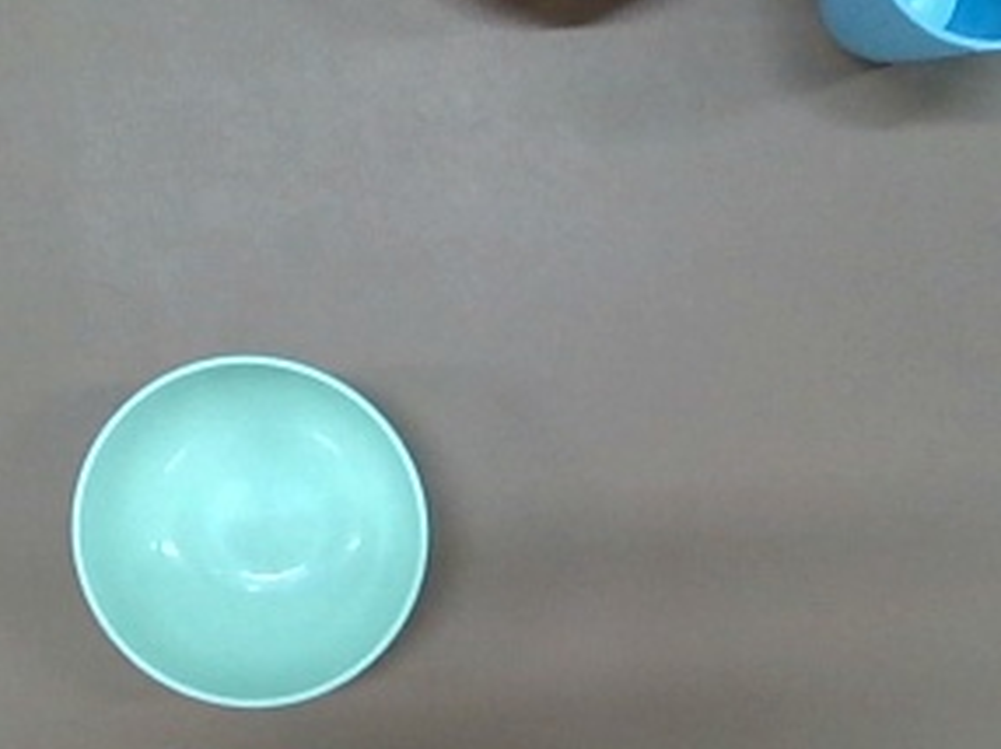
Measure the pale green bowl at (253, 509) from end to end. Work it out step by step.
Physical size ~ 13.5 cm
Edge pixels: (75, 532), (425, 532)
Size in the image = 425 - 75 = 350 px
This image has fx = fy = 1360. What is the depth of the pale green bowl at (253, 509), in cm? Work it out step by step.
Distance = focal length * physical size / size in the image = 1360 * 13.5 / 350 = 52.5 cm
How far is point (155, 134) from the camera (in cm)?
54.5
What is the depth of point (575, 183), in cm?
54.3
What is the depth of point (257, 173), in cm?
54.6
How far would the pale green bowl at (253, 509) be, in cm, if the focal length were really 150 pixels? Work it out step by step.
Distance = focal length * physical size / size in the image = 150 * 13.5 / 350 = 5.8 cm
